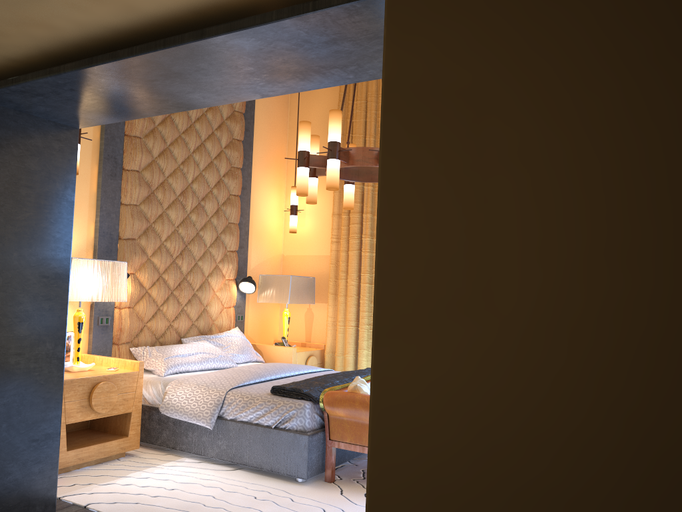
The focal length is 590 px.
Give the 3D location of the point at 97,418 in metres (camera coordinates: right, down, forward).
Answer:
(-1.67, 1.02, 4.04)

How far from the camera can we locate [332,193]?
674cm

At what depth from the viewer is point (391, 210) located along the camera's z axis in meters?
1.01

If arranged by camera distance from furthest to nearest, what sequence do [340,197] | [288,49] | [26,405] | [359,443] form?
[340,197] > [359,443] > [26,405] > [288,49]

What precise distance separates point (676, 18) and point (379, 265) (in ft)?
1.84

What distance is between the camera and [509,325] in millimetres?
900

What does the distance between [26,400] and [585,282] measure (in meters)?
3.01

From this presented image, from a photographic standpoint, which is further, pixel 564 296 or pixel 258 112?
pixel 258 112

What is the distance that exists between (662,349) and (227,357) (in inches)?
189

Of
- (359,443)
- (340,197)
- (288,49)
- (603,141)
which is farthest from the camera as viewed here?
(340,197)

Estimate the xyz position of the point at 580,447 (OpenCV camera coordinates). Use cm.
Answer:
(34, 25, 84)

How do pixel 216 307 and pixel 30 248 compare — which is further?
pixel 216 307

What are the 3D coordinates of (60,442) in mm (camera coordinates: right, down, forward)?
(-1804, 1119, 3803)

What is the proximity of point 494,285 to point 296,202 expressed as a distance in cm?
590

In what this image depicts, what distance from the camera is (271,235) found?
6.85m

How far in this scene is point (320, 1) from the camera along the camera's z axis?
178 cm

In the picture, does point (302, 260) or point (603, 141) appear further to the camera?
point (302, 260)

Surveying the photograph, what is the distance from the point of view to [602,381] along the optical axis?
2.72ft

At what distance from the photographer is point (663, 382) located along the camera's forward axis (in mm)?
793

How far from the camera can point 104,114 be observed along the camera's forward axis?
297 cm

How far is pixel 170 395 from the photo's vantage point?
437 centimetres

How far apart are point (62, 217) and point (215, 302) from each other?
280 centimetres

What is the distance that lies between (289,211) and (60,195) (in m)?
3.73
